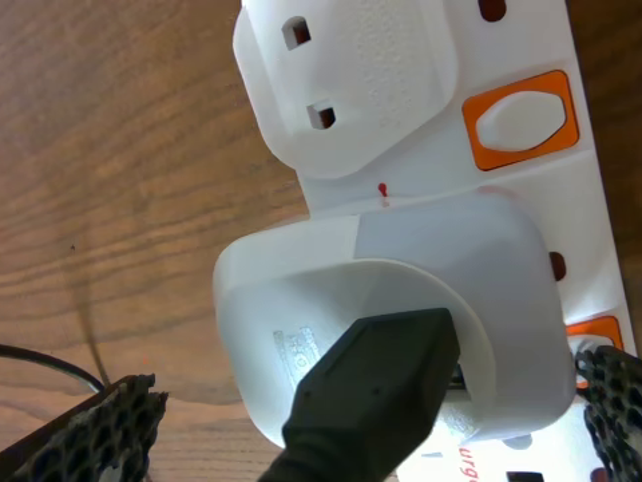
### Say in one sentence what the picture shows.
The picture shows a close view of a black plug in a rounded white adapter on a white power strip, with textured black gripper fingers on either side.

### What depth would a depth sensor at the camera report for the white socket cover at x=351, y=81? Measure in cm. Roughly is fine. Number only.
9

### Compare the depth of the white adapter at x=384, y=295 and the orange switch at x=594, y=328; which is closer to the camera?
white adapter

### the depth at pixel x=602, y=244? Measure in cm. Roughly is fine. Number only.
9

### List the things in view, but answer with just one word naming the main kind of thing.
Electronics

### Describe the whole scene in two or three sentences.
A white power strip with orange-framed switches lies on a brown wood-grain surface. A white piece with two rectangular holes and a rounded white adapter sit on it, and a black plug is in the adapter. Black, textured gripper fingers show at the left and right edges, and a thin black cable is at the left.

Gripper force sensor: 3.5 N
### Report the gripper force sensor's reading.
3.5 N

